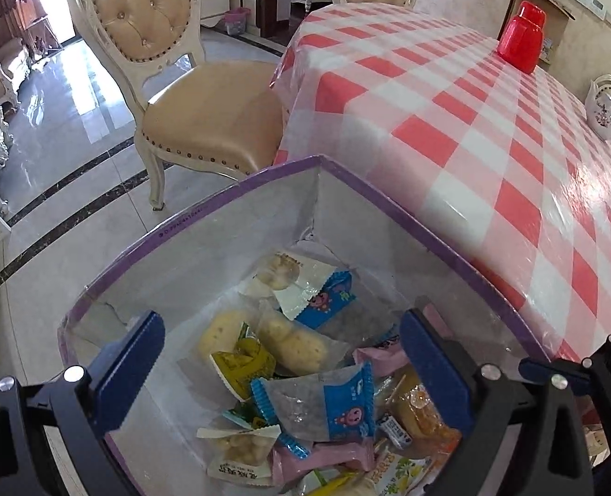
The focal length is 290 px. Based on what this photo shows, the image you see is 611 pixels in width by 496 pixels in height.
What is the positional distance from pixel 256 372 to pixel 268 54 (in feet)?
8.03

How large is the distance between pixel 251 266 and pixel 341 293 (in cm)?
9.1

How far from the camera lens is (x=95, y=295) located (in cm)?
15.0

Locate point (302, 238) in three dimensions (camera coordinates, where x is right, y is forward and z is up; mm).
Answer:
(-4, 308, 10)

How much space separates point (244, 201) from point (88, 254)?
1.08 meters

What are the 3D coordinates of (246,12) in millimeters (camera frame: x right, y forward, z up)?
(-517, 2021, 2262)

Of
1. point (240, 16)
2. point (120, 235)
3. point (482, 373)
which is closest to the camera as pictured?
point (482, 373)

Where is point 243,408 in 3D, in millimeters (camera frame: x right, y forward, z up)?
(-47, 204, -131)

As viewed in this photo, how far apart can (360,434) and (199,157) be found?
27.02 inches

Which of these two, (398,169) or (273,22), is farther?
(273,22)

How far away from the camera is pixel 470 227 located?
0.19 m

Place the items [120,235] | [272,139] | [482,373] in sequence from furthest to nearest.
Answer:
1. [120,235]
2. [272,139]
3. [482,373]

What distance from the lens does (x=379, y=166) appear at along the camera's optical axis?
223 mm

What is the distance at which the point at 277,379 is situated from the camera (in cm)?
19.9

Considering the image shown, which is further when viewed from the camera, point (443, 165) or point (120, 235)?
point (120, 235)

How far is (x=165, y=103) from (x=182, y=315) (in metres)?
0.71

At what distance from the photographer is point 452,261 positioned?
0.19 metres

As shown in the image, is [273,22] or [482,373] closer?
[482,373]

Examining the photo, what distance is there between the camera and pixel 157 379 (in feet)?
0.73

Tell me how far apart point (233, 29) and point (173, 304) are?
2.96 metres

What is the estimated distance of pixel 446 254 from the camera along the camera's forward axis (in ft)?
0.63

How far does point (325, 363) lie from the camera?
218mm

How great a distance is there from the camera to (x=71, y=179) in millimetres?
1098
